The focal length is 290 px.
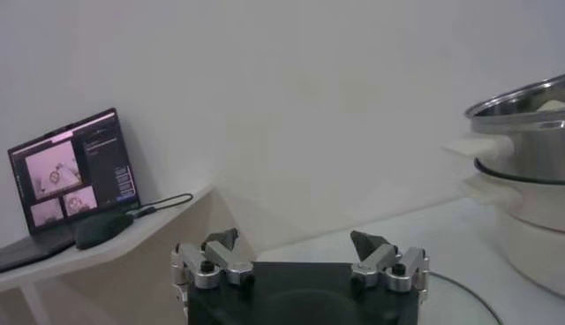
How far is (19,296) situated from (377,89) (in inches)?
45.89

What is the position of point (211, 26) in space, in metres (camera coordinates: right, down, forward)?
(-0.165, -0.313, 0.658)

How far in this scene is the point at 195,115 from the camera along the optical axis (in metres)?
0.70

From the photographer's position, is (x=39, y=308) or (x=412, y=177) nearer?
(x=412, y=177)

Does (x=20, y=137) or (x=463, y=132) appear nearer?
(x=463, y=132)

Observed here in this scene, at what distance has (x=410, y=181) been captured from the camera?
653mm

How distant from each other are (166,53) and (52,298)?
2.644 ft

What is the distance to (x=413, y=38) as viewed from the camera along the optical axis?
0.60m

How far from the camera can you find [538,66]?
1.884 ft

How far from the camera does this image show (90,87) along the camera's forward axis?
733mm

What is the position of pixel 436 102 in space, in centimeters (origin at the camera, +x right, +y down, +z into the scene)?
(32.5, -13.0, 61.5)

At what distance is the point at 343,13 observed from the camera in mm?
610

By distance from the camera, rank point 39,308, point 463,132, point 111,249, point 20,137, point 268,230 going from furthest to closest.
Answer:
1. point 39,308
2. point 20,137
3. point 268,230
4. point 463,132
5. point 111,249

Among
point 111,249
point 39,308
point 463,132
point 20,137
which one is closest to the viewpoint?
point 111,249

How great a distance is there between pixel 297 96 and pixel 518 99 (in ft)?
1.30

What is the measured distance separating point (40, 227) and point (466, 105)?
1099 millimetres

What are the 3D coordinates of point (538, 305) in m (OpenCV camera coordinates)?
(0.295, 0.164, 0.335)

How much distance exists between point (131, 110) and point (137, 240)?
1.357ft

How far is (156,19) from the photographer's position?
0.68m

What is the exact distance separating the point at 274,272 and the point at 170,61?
66.2 cm

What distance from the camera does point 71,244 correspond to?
511 mm

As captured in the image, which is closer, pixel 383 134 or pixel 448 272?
pixel 448 272

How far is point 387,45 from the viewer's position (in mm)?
609
